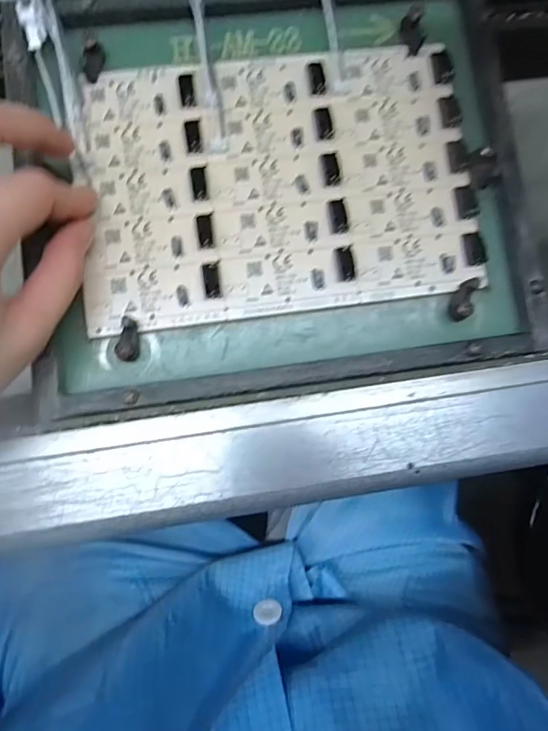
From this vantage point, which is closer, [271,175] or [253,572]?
[271,175]

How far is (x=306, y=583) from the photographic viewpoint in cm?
39.3

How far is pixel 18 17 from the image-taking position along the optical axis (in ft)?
0.720

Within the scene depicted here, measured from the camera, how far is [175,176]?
0.778ft

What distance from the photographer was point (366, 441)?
22.7cm

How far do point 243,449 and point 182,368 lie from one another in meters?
0.048

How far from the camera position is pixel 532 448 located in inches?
9.06

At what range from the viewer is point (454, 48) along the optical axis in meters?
0.251

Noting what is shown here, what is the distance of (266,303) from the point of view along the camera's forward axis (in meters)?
0.237

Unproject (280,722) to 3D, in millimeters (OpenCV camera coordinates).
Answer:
(3, 183, 263)

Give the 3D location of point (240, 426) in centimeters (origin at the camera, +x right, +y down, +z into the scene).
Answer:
(-1.5, 2.7, 22.6)

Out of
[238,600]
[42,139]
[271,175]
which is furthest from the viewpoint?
[238,600]

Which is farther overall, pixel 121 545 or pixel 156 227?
pixel 121 545

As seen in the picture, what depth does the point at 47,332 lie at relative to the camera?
19.8 centimetres

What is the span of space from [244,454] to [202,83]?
18.0 centimetres

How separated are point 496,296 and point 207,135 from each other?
0.164m

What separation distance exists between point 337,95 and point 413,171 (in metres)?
0.055

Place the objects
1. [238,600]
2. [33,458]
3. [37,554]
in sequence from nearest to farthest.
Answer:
1. [33,458]
2. [238,600]
3. [37,554]

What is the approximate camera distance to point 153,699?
0.879 ft

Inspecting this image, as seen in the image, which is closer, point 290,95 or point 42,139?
point 42,139

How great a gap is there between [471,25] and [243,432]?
9.36 inches

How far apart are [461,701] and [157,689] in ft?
0.512

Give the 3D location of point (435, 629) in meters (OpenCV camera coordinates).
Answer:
(0.091, 0.148, 0.287)
